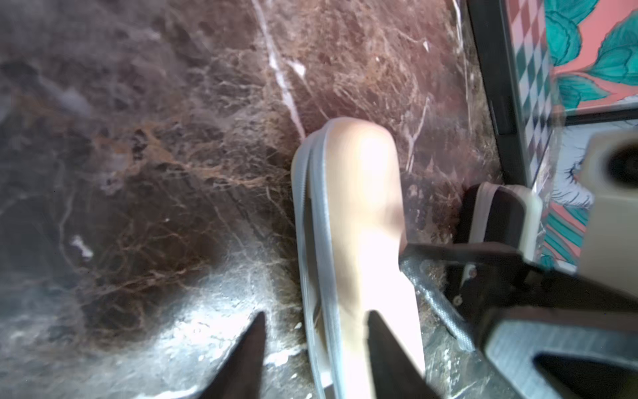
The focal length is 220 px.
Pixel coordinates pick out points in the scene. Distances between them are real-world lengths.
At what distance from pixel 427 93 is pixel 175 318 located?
9.71 inches

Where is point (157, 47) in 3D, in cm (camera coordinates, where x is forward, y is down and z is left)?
(9.1, -5.6, 6.3)

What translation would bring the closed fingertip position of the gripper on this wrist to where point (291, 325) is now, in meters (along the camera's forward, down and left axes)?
(0.047, 0.028, 0.014)

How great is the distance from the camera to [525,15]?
262mm

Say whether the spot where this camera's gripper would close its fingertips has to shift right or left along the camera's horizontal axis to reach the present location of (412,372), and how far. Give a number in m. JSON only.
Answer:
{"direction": "right", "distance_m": 0.027}

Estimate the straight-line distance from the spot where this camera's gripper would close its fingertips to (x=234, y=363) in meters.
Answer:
0.038

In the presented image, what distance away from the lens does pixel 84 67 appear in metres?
0.080

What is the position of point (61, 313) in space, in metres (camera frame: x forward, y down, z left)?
(0.082, 0.041, 0.092)

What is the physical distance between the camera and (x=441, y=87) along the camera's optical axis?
0.223m

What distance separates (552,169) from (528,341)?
73.4 cm

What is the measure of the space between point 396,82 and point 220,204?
0.161m

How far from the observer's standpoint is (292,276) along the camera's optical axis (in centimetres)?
13.9

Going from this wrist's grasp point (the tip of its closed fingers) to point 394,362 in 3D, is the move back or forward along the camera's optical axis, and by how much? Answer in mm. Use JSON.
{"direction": "back", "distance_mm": 30}

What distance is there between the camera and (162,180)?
0.096 m

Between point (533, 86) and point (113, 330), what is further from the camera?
point (533, 86)

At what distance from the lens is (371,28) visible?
0.160 m

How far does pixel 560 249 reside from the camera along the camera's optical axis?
0.595 meters

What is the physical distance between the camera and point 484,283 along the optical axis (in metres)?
0.144

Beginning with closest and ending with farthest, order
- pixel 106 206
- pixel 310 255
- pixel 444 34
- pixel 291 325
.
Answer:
pixel 106 206 < pixel 310 255 < pixel 291 325 < pixel 444 34

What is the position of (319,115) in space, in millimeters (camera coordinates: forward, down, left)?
(140, -46, -4)

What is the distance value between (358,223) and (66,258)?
11.5cm

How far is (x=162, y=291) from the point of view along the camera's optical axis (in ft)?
0.326

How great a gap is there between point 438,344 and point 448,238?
0.125 metres

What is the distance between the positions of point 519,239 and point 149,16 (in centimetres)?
39.1

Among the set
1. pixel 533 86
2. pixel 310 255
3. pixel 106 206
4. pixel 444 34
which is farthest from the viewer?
pixel 533 86

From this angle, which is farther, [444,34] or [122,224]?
[444,34]
